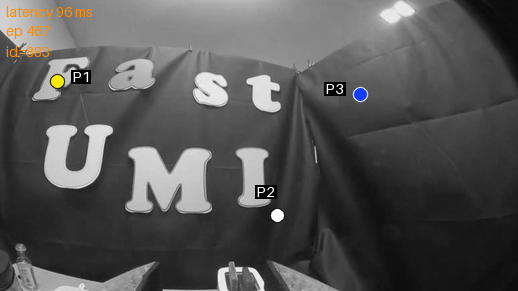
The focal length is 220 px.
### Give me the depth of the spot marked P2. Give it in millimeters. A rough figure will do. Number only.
969

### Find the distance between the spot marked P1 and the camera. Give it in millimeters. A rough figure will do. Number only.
704

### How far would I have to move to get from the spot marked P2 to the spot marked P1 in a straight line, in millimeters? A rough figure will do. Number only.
1429

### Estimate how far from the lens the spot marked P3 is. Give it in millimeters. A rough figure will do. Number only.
925

